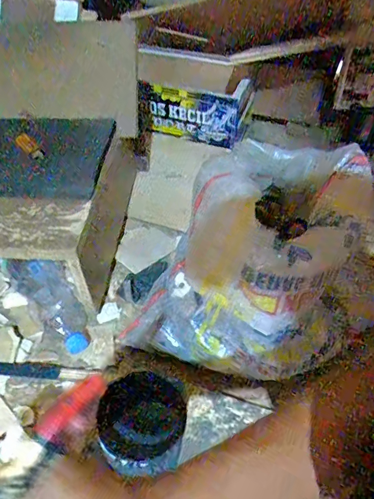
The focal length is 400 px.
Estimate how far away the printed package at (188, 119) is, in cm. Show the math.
Edge pixels: (138, 106), (237, 123)
Actual span ~ 23.8 cm
Span in pixels = sqrt((237 - 138)**2 + (123 - 106)**2) = 100 px
Distance from the camera = focal length * actual span / span in pixels = 400 * 23.8 / 100 = 95.2 cm
